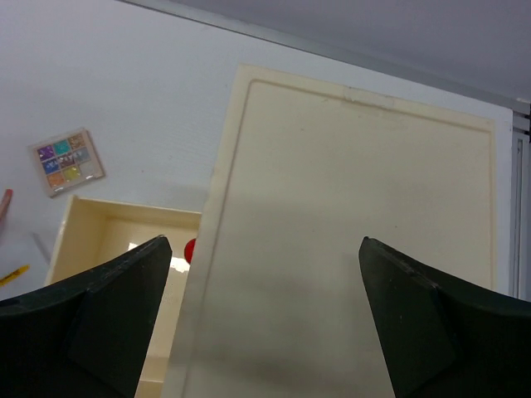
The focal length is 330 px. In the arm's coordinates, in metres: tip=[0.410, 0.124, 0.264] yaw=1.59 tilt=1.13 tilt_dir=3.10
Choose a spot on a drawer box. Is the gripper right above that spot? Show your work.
Drawer box: pixel (348, 207)
Going straight down, the gripper lands at: (257, 250)
Offset right in the image ≈ 0.052 m
Offset up in the image ≈ 0.024 m
Image right, in the arm's axes = (cos(yaw), sin(yaw)) = (cos(1.59), sin(1.59)) = (-0.019, 1.000)
Image up, in the arm's axes = (-sin(yaw), cos(yaw)) = (-1.000, -0.019)
Move = offset right × image right + offset up × image up = 0.052 × (-0.019, 1.000) + 0.024 × (-1.000, -0.019) = (-0.025, 0.052) m
Target = tip + move = (0.410, 0.124) + (-0.025, 0.052) = (0.385, 0.176) m
Distance to move = √((-0.025)² + 0.052²) = 0.058 m
Lined up (within 0.02 m)? 0.058 ≥ 0.02, so no
